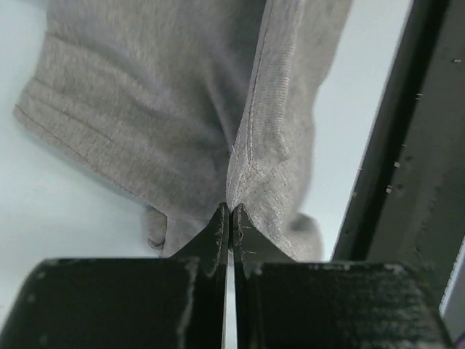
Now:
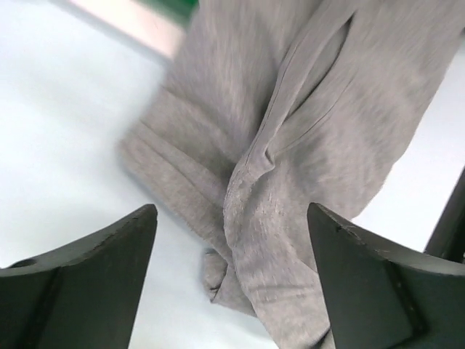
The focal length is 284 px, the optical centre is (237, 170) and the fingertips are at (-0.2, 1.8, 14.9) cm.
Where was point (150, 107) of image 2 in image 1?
[39, 60]
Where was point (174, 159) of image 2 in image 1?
[82, 115]
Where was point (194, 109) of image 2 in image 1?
[91, 54]
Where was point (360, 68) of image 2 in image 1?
out of view
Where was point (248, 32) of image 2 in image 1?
out of view
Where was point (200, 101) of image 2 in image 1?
[94, 43]
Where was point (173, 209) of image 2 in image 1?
[94, 170]
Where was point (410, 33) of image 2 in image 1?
out of view
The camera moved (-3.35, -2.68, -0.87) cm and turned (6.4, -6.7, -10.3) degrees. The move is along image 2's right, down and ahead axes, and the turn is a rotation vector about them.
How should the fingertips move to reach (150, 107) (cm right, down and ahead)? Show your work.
Same point in image 1: (39, 60)
Lens distortion: small
Without the rotation = (39, 60) rotated by (-6.4, 6.7, 10.3) degrees = (108, 74)
Disparity in x = 108 − 150 = -42 px
Pixels from centre = 108 − 237 = -129 px
Depth = (focal length × move right − pixels from centre × move ahead) ÷ disparity = (284 × (-3.35) − (-129) × (-0.87)) ÷ (-42) = (-951.4 − 112.23) ÷ (-42) = -1063.63 ÷ (-42) = 25.3 cm
Right of the camera ≈ -7.9 cm
Down from the camera ≈ -5.6 cm
Offset = (right, down, depth) − fingertips = (-7.9, -5.6, 25.3) − (-0.2, 1.8, 14.9) = (-7.7, -7.4, 10.4) cm
Would the fingertips close on that exact spot? no
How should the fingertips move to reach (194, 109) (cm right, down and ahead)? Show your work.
Same point in image 1: (91, 54)
Lens distortion: small
Without the rotation = (91, 54) rotated by (-6.4, 6.7, 10.3) degrees = (154, 75)
Disparity in x = 154 − 194 = -40 px
Pixels from centre = 154 − 237 = -83 px
Depth = (focal length × move right − pixels from centre × move ahead) ÷ disparity = (284 × (-3.35) − (-83) × (-0.87)) ÷ (-40) = (-951.4 − 72.21) ÷ (-40) = -1023.61 ÷ (-40) = 25.6 cm
Right of the camera = (x − centre x) × depth ÷ focal length = (194 − 237) × 25.6 ÷ 284 = -3.9 cm
Down from the camera = (y − centre y) × depth ÷ focal length = (109 − 170) × 25.6 ÷ 284 = -5.5 cm
Offset = (right, down, depth) − fingertips = (-3.9, -5.5, 25.6) − (-0.2, 1.8, 14.9) = (-3.7, -7.3, 10.7) cm
Would the fingertips close on that exact spot? no
